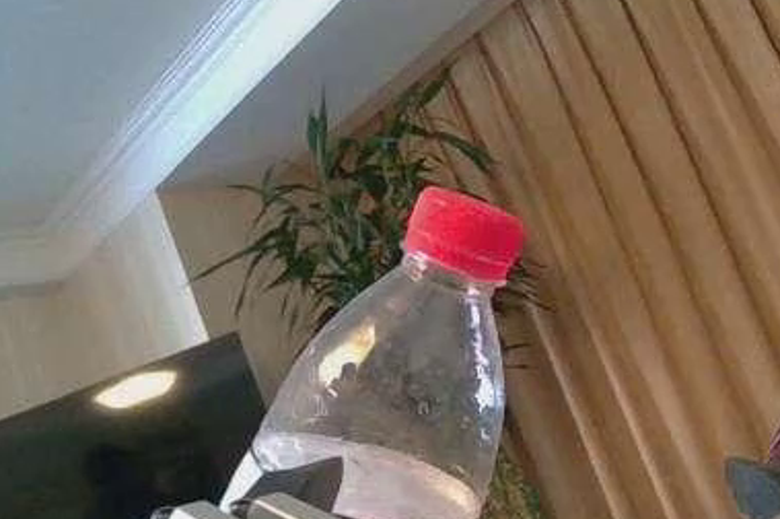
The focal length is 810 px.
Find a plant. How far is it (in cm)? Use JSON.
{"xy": [330, 221], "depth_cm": 233.1}
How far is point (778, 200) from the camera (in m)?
2.328
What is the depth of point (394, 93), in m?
3.006
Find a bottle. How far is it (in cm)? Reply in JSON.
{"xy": [394, 394], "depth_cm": 21.9}
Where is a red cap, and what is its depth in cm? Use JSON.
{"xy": [462, 231], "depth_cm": 21.9}
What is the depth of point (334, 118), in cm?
296.0
